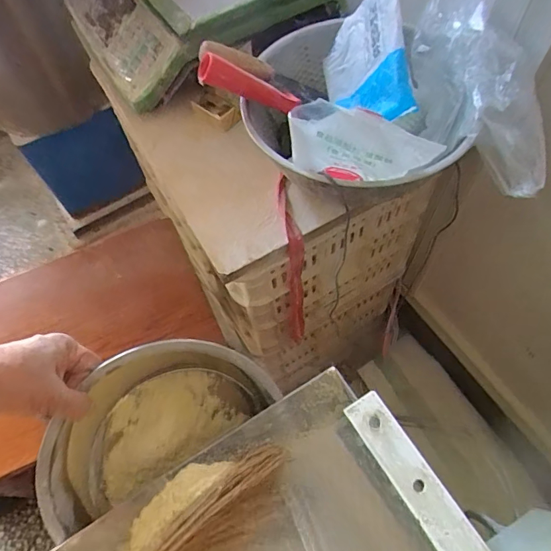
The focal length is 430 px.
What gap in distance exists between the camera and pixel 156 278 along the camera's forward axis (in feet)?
1.957

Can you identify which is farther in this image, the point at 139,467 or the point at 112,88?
the point at 112,88

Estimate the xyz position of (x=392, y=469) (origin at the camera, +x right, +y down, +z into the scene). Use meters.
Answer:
(0.100, 0.166, 0.369)

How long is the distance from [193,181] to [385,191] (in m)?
0.244

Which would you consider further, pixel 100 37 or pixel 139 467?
pixel 100 37

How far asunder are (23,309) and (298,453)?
41.7 cm

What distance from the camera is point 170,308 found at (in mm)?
571

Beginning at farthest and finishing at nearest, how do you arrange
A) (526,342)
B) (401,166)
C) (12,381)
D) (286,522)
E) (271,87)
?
(526,342), (271,87), (286,522), (401,166), (12,381)

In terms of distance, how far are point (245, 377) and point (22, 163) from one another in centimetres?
129.1

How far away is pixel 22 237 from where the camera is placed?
1250mm

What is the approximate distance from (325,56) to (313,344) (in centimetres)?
53.4

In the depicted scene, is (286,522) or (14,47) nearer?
(286,522)

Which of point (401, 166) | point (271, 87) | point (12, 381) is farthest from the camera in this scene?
point (271, 87)

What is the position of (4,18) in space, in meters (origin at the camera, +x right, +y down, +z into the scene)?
(-0.480, -0.457, 0.782)

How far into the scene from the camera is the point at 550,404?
778mm

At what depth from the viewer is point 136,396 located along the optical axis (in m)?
0.446

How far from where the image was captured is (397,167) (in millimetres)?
365

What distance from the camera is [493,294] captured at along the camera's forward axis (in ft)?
2.407

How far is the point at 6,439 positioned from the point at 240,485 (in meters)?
0.297

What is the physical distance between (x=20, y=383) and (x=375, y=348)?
0.827m

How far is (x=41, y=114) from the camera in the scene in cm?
91.0

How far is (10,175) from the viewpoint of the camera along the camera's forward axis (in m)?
1.354

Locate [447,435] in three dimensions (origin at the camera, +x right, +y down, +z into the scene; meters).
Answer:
(0.302, 0.281, 0.754)
